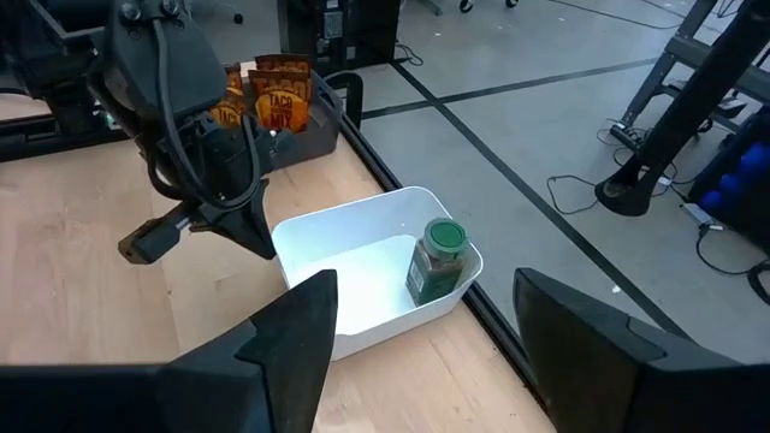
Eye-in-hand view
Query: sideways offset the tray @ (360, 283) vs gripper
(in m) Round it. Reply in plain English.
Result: Centering the tool tip on the tray @ (360, 283) calls for a sideways translation of 0.04 meters left.
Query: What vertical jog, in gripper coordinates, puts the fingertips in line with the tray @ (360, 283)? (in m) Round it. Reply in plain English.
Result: The up/down move of the end effector in its own frame that lines it up with the tray @ (360, 283) is 0.18 meters down.
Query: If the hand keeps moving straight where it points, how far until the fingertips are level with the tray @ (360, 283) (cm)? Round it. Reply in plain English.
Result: Along the gripper's pointing direction, the tray @ (360, 283) lies ahead of the fingertips by 31 centimeters.
